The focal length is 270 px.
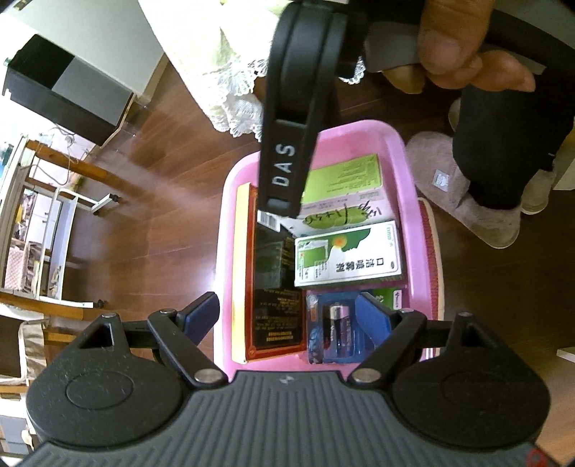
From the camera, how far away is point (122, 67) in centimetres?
124.7

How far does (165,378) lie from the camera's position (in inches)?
2.23

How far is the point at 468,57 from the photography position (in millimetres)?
63

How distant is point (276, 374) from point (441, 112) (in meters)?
0.611

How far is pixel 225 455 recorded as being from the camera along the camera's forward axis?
3.6 centimetres

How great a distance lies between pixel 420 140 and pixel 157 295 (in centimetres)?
86.3

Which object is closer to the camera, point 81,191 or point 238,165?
point 238,165

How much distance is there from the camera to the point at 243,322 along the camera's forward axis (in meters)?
0.213

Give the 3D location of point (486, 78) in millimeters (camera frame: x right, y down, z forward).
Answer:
(81, -64, 73)

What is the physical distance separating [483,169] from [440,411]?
356 mm

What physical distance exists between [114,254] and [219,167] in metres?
0.716

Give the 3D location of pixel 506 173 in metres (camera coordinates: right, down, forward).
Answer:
(0.278, -0.078, 0.251)

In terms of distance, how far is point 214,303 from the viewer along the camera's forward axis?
12.6 cm

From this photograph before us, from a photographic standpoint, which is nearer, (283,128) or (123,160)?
(283,128)

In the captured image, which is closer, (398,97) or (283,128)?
(283,128)

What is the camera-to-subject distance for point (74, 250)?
1501 millimetres

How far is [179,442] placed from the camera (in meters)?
0.037
